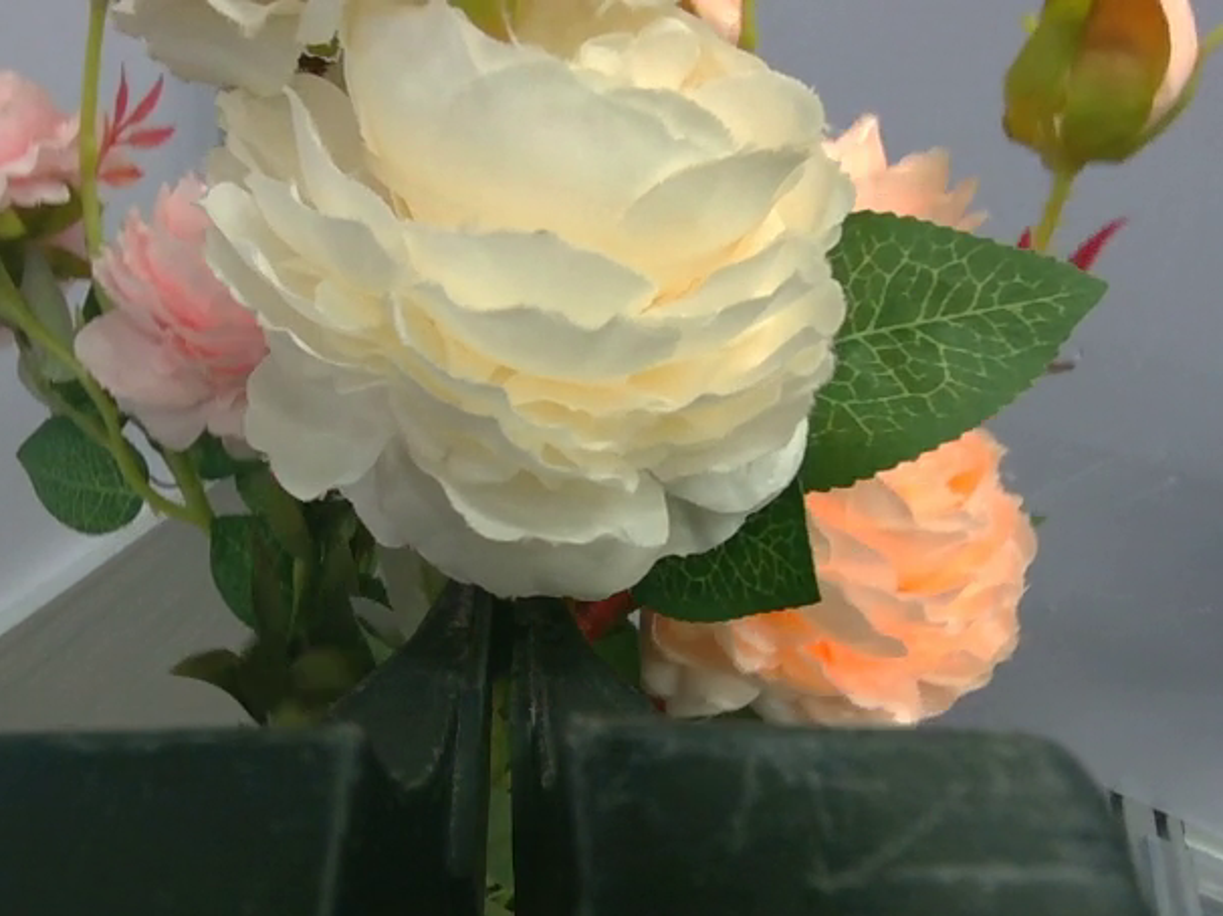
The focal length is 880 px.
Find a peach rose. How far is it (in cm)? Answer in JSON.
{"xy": [170, 348], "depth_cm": 17.1}
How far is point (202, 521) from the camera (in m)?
0.209
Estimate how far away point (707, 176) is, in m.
0.088
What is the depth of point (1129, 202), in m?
0.458
